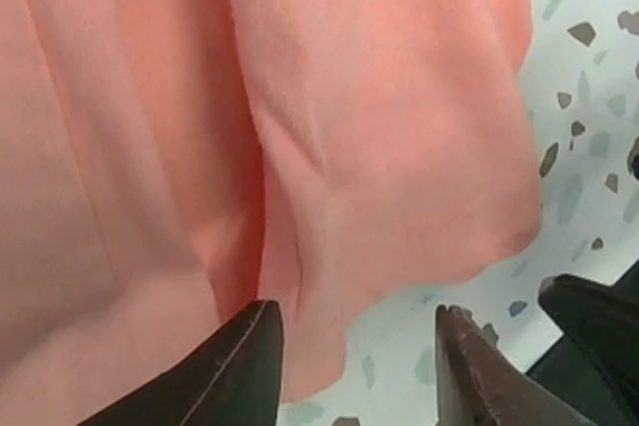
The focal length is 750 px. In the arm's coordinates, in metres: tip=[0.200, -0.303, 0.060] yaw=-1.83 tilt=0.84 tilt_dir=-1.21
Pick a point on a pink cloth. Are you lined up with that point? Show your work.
Pink cloth: pixel (151, 12)
Where the gripper would land if it went straight down: (226, 237)
Error right in the picture ≈ -0.011 m
Error up in the picture ≈ 0.054 m
Picture right, in the arm's axes = (cos(yaw), sin(yaw)) = (cos(-1.83), sin(-1.83)) = (-0.256, -0.967)
Picture up, in the arm's axes = (-sin(yaw), cos(yaw)) = (0.967, -0.256)
Move = error right × picture right + error up × picture up = -0.011 × (-0.256, -0.967) + 0.054 × (0.967, -0.256) = (0.055, -0.003) m
Target = tip + move = (0.200, -0.303) + (0.055, -0.003) = (0.255, -0.306) m
Distance to move = √(0.055² + (-0.003)²) = 0.055 m
Lined up (within 0.02 m)? 0.055 ≥ 0.02, so no
